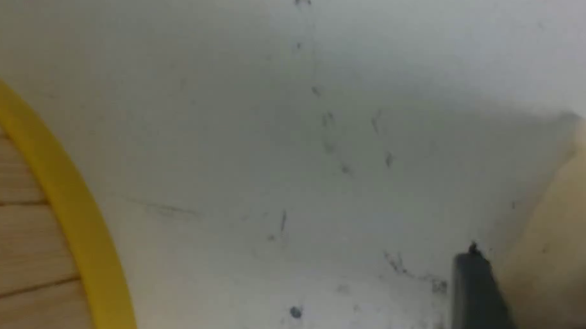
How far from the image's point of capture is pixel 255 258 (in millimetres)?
144

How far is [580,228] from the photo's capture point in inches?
4.58

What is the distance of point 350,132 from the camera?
14.0 cm

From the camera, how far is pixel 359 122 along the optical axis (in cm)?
14.0

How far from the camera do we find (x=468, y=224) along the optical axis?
13.2 centimetres

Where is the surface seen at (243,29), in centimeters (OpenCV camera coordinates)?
(-1.3, -3.4, 14.9)

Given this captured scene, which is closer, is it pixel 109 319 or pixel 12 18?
pixel 109 319

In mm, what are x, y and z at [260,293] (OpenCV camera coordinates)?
(-8, 31, 143)

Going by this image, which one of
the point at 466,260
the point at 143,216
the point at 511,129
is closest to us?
the point at 466,260

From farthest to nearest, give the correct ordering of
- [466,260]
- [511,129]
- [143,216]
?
[143,216] > [511,129] > [466,260]

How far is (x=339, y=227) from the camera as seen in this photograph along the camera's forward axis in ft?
0.46

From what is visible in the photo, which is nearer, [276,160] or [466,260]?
[466,260]

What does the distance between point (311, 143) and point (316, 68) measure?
19mm

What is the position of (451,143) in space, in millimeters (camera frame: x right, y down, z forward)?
(37, -5, 134)

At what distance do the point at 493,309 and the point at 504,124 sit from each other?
5.5cm

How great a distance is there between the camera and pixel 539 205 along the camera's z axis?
126mm

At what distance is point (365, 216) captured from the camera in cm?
13.8

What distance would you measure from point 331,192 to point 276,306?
3.0 centimetres

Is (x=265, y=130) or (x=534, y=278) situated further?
(x=265, y=130)

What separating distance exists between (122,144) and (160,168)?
12 mm

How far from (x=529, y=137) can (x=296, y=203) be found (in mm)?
57

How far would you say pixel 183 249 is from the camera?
0.487ft
